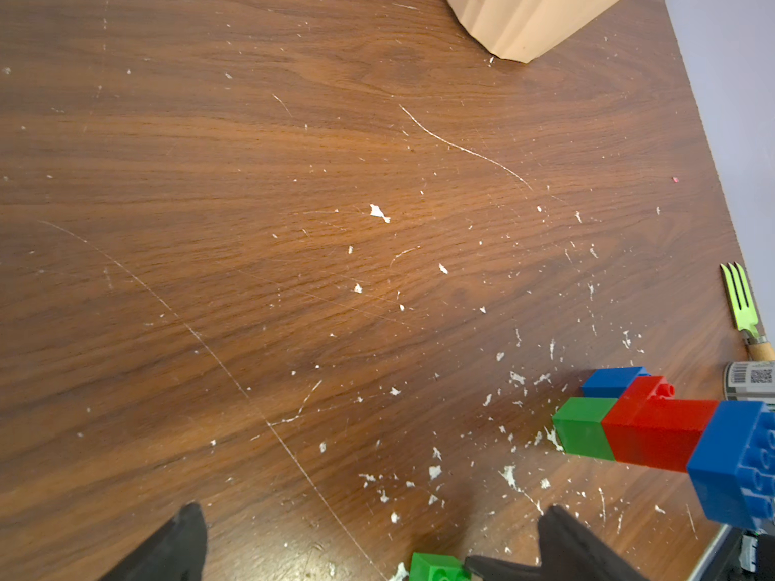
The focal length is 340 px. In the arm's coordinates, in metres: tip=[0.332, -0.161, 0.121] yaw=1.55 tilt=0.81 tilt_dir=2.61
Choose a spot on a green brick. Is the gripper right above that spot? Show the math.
Green brick: at (577, 419)
Going straight down, the gripper lands at: (283, 454)
Offset right in the image ≈ 0.223 m
Offset up in the image ≈ 0.012 m
Image right, in the arm's axes = (cos(yaw), sin(yaw)) = (cos(1.55), sin(1.55)) = (0.021, 1.000)
Image up, in the arm's axes = (-sin(yaw), cos(yaw)) = (-1.000, 0.021)
Move = offset right · image right + offset up · image up = 0.223 · (0.021, 1.000) + 0.012 · (-1.000, 0.021) = (-0.007, 0.223) m
Goal = tip + move = (0.332, -0.161) + (-0.007, 0.223) = (0.325, 0.062) m
Length of the move = √((-0.007)² + 0.223²) = 0.223 m
Lined up (within 0.02 m)? 0.223 ≥ 0.02, so no
